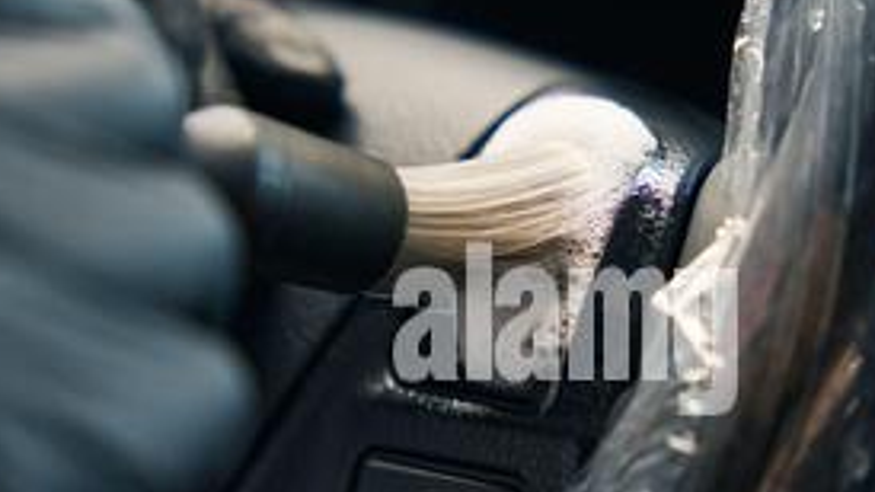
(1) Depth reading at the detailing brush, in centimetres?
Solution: 55.6
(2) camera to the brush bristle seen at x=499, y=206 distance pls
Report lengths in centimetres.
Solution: 61.1
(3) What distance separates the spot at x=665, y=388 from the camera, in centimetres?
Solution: 54.2
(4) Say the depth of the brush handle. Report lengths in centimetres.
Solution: 53.8
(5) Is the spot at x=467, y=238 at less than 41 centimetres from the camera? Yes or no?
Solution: No.
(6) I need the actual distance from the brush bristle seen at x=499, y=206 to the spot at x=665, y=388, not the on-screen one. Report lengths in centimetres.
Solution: 8.7
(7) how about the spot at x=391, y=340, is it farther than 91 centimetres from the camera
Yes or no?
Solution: No.
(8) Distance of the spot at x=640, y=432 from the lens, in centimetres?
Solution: 54.6
